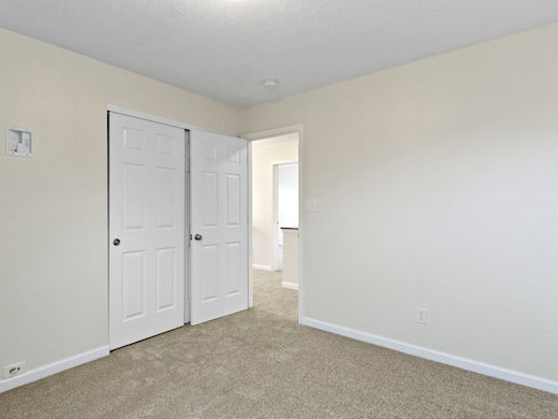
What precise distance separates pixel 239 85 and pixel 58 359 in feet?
8.95

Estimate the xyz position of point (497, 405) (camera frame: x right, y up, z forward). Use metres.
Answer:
(1.32, -1.19, 2.12)

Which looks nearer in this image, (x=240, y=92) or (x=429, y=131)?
(x=429, y=131)

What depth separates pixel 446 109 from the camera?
2665mm

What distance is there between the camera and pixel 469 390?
2.29 metres

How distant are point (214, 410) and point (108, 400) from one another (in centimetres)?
69

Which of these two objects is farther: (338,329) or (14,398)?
(338,329)

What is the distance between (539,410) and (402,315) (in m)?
1.03

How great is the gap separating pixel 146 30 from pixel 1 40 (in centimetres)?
96

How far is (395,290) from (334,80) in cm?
197

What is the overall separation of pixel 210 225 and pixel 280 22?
85.3 inches

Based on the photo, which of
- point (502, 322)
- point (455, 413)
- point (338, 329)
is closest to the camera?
point (455, 413)

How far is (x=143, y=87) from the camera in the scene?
3096 mm

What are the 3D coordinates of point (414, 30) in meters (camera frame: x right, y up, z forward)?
(0.92, 1.21, 2.31)

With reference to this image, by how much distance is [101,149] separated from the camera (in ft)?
9.19

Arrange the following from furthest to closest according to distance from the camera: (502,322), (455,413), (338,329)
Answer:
(338,329) > (502,322) > (455,413)

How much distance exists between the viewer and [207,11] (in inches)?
81.2

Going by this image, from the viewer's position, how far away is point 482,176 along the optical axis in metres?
2.51

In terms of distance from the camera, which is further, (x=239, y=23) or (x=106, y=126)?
(x=106, y=126)

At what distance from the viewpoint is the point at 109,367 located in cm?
259

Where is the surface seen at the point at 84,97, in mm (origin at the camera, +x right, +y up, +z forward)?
(-1538, 886, 2690)

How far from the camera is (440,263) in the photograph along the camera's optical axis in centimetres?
271

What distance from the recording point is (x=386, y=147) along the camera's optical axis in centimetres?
297
